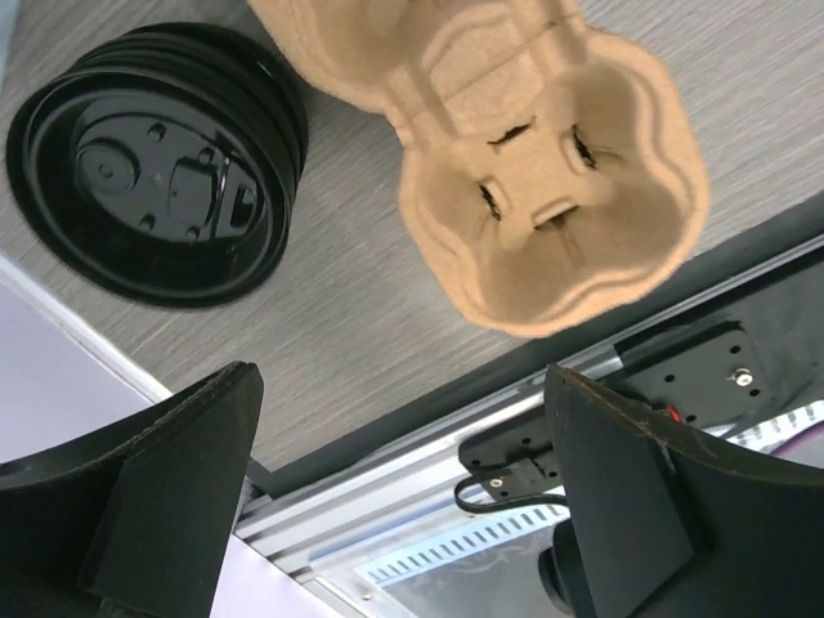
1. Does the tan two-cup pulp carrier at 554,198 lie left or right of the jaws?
Relative to my fingers, the tan two-cup pulp carrier at 554,198 is on my right.
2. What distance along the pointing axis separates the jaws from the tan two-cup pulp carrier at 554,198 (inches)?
Moving straight along its axis, the tool tip reaches the level of the tan two-cup pulp carrier at 554,198 after 4.0 inches.
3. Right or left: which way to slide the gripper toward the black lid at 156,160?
Horizontally, the black lid at 156,160 is offset from the gripper to the left.
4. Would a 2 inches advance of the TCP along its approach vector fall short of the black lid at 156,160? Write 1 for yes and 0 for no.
1
